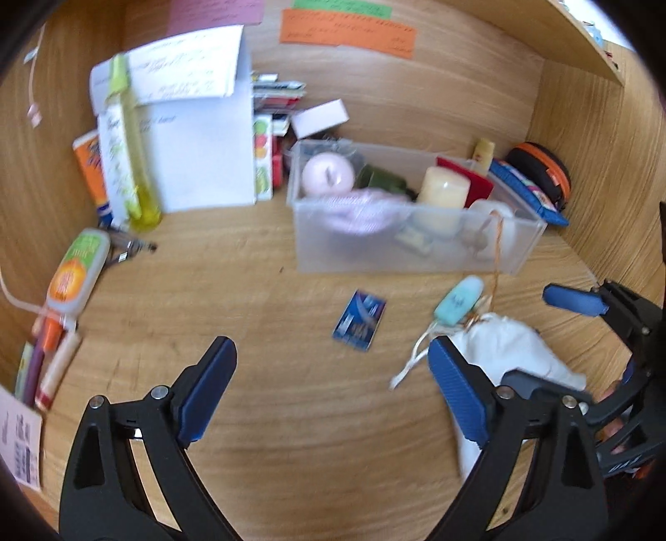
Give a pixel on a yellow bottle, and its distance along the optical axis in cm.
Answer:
(137, 182), 21.8 cm

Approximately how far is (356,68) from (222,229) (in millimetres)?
314

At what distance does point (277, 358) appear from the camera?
0.538ft

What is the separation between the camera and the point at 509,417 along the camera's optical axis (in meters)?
0.052

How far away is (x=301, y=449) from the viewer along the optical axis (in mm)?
121

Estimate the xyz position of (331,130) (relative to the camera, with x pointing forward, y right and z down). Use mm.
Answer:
(356, -3, -215)

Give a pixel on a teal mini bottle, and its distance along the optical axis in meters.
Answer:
[458, 299], 0.199 meters

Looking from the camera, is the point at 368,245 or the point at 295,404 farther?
the point at 368,245

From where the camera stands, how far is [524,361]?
0.400ft

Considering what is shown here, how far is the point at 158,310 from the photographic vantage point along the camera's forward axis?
0.177 m

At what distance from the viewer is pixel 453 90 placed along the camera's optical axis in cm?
33.8

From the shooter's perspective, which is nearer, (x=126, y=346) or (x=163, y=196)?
(x=126, y=346)

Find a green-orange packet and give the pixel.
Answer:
(77, 270)

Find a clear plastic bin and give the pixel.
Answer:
(416,249)

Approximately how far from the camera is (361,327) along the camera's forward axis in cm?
18.1

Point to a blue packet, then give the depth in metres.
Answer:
(360, 320), 0.185 metres

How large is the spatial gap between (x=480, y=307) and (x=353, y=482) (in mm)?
174

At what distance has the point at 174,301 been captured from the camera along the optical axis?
0.612 feet

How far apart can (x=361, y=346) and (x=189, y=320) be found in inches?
5.27

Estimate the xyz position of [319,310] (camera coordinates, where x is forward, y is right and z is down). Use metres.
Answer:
(0.198, -0.011, 0.033)

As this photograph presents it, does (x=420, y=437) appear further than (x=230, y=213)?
No

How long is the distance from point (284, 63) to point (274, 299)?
0.342m

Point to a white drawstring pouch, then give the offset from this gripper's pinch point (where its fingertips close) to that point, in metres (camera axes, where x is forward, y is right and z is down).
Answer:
(512, 346), offset (0.003, 0.119, 0.016)
